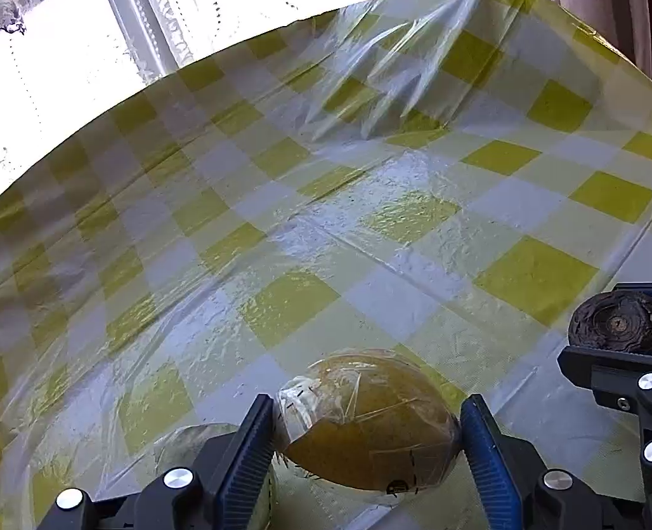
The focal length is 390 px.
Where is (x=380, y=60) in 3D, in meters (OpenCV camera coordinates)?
(0.062, -0.264, 0.450)

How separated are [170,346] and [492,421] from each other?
0.236m

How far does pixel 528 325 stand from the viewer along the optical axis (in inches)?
7.02

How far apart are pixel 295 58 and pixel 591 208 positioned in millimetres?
482

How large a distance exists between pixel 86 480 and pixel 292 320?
182 millimetres

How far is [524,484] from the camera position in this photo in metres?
0.067

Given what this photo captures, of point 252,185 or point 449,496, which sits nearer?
point 449,496

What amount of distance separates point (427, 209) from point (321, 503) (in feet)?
0.712

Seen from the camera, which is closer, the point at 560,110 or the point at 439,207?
the point at 439,207

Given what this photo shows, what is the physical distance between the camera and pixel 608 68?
0.294 meters

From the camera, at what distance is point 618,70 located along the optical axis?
0.946ft

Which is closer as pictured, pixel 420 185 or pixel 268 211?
pixel 420 185

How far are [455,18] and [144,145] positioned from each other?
42.6cm

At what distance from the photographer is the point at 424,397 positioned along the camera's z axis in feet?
0.335

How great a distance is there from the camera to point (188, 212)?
431 millimetres

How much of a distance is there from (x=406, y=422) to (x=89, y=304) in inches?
15.91

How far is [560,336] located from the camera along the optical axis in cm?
16.6

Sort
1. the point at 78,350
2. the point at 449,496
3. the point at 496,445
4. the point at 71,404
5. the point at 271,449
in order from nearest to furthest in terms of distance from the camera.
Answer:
1. the point at 496,445
2. the point at 271,449
3. the point at 449,496
4. the point at 71,404
5. the point at 78,350

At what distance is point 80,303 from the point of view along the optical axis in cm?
38.5

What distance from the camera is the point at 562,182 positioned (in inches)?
10.25

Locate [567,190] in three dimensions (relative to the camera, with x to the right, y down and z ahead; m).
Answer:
(0.180, -0.061, 0.251)

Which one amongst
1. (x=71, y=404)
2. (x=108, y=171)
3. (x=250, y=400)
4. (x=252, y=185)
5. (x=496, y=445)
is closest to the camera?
(x=496, y=445)

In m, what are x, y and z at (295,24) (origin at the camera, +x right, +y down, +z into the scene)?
(-0.060, -0.399, 0.560)
